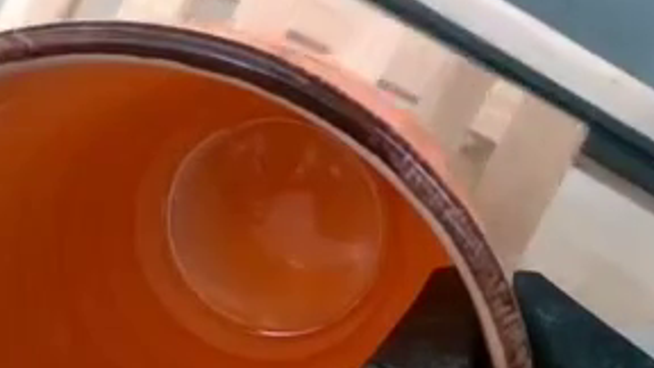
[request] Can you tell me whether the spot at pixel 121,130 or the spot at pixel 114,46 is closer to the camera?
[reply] The spot at pixel 114,46 is closer.
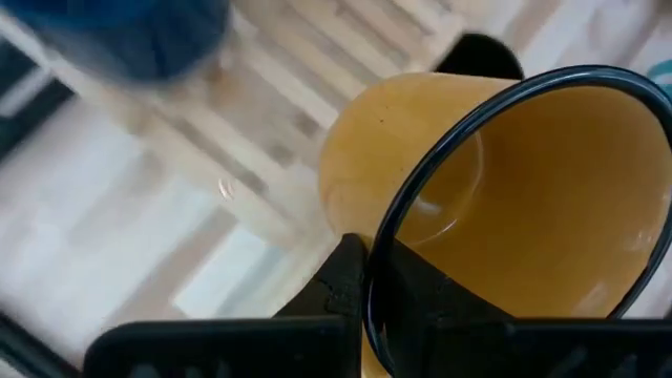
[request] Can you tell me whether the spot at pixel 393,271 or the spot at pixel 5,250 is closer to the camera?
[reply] The spot at pixel 393,271 is closer.
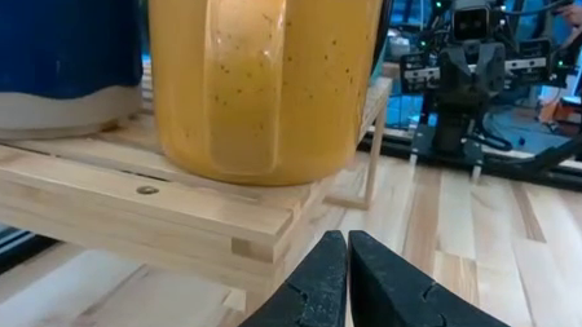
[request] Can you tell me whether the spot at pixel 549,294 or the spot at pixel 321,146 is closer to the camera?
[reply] The spot at pixel 321,146 is closer.
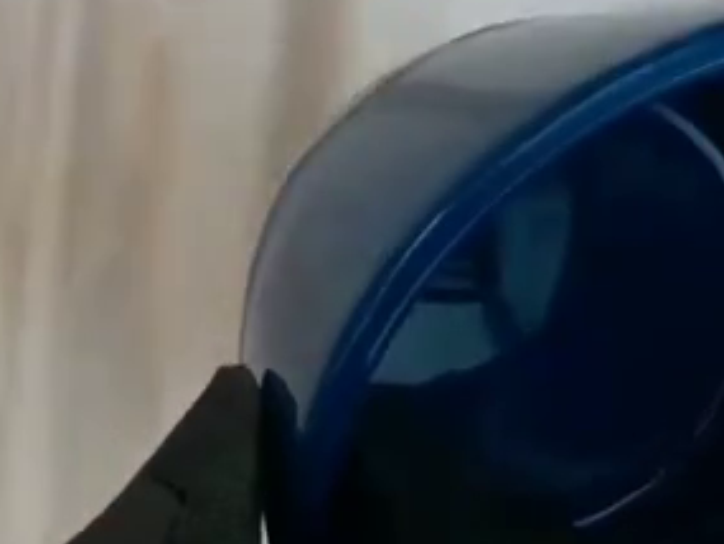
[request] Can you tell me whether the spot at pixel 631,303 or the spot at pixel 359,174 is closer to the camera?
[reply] The spot at pixel 359,174 is closer.
